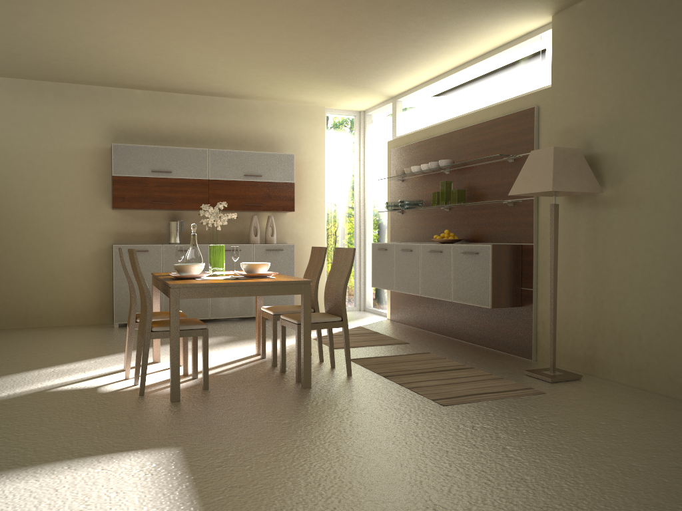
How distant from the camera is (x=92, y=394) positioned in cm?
412

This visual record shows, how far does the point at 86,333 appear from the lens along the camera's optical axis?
22.4 feet

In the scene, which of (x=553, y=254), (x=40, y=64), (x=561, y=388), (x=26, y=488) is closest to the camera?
(x=26, y=488)

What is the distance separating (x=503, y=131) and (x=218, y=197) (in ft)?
12.3

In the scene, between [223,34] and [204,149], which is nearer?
[223,34]

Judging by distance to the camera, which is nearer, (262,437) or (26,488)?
(26,488)

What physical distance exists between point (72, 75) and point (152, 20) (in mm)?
2298

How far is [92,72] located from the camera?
6.76m

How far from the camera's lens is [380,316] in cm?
828

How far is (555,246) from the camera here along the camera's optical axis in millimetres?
4600

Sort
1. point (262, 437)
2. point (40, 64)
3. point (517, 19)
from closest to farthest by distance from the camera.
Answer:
point (262, 437) < point (517, 19) < point (40, 64)

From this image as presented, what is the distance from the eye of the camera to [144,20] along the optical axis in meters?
5.16

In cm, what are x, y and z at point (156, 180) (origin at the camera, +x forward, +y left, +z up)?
(734, 230, 93)

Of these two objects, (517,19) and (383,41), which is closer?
(517,19)

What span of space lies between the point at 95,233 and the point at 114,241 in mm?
243

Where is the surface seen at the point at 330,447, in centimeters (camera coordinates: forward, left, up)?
(308, 6, -100)

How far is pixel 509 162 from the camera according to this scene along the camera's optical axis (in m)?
5.53

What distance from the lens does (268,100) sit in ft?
26.8

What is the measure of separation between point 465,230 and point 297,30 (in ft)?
8.54

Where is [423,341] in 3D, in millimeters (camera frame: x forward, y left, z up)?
(6249, -870, -913)

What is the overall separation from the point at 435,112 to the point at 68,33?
3980 mm

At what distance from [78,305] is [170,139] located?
94.7 inches

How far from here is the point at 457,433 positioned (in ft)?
10.8
